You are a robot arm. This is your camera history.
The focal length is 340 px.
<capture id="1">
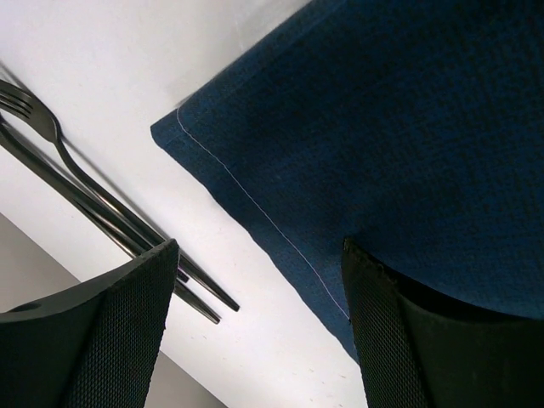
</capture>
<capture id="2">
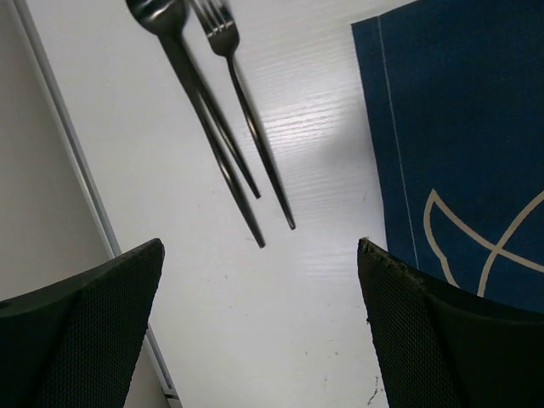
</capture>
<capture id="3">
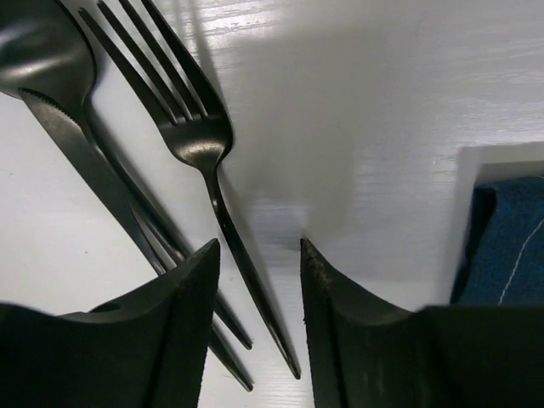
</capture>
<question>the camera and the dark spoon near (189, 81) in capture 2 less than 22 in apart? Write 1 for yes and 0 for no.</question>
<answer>1</answer>
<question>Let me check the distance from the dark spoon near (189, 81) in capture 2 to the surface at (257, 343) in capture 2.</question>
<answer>10.9 in</answer>
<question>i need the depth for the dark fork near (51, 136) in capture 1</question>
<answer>7.5 in</answer>
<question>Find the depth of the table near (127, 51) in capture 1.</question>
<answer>5.1 in</answer>
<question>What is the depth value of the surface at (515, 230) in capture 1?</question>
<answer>4.1 in</answer>
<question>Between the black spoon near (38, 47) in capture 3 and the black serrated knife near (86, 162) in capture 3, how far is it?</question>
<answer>1.7 in</answer>
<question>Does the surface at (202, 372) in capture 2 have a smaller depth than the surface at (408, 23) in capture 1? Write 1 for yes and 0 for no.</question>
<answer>0</answer>
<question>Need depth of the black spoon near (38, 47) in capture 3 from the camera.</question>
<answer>4.3 in</answer>
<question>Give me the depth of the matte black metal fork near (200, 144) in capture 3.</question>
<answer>5.0 in</answer>
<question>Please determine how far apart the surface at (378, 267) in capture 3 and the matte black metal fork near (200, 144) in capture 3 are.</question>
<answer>3.8 in</answer>
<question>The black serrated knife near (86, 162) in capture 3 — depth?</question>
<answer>5.2 in</answer>
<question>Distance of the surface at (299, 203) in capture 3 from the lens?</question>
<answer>5.4 in</answer>
